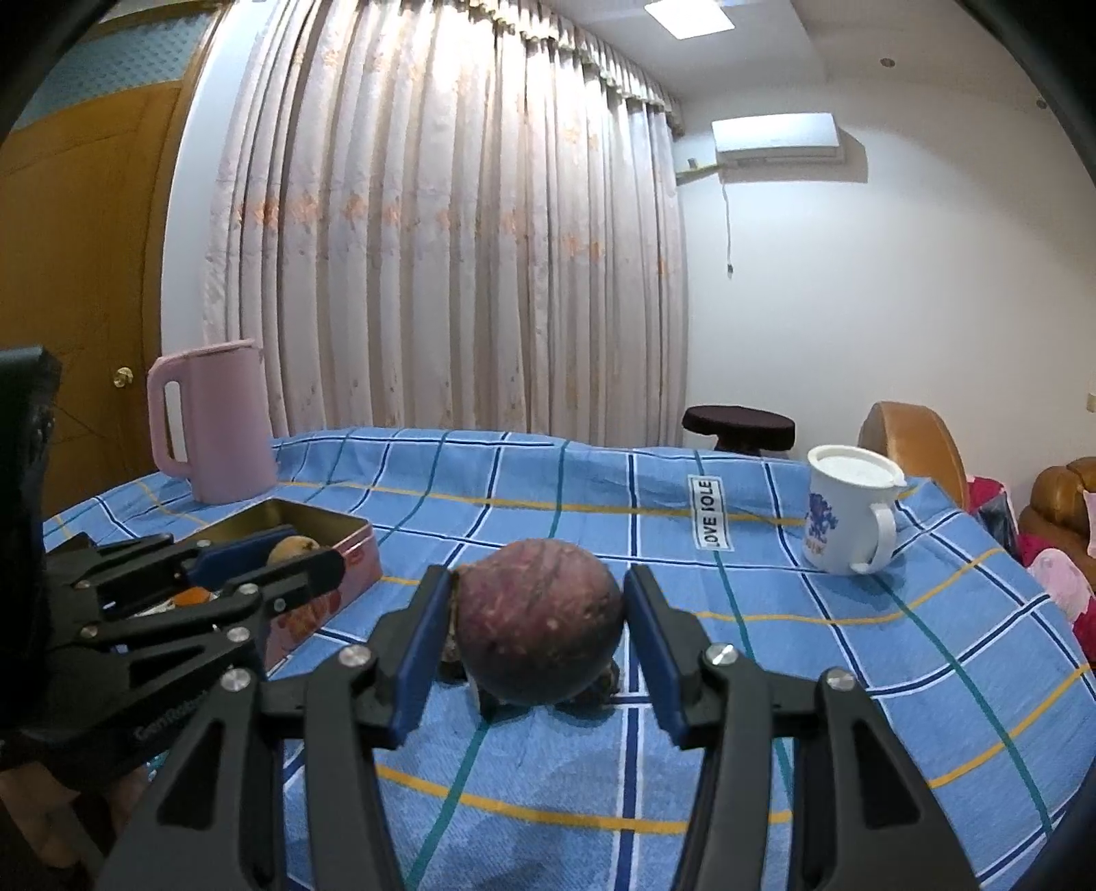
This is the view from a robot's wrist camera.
Where the larger purple fruit at [538, 607] currently is, that's where the blue checked cloth at [546, 799] should go; what's the move in the camera's left/right, up/down and forward/back directions? Report lengths in centimetres. Round it. Use signs: + is right and down and forward.
+0, -11, -4
To get to the mug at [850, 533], must the larger purple fruit at [538, 607] move right or left in the picture?
right
Is the larger purple fruit at [538, 607] narrow enough relative to a 2 cm gripper opening?
No
